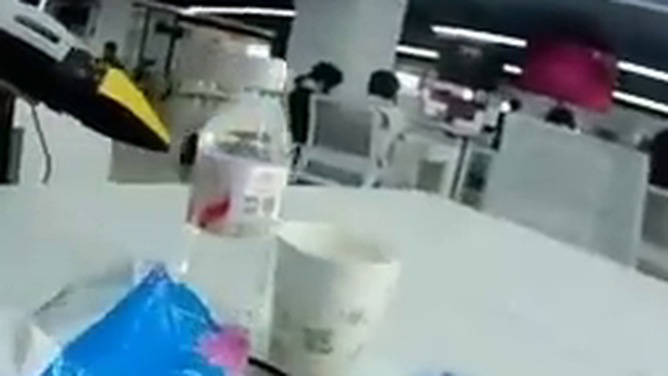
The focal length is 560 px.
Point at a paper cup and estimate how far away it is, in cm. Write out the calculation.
Location: (335, 284)
Edge pixels: (273, 286), (377, 328)
Span in the image = √((377 - 273)² + (328 - 286)²) = 112 px
Physical span ≈ 6.1 cm
Distance = focal length · physical span / span in the image = 560 · 6.1 / 112 = 30.5 cm
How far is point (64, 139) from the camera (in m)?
2.023
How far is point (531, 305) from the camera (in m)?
0.565
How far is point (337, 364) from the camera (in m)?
0.301
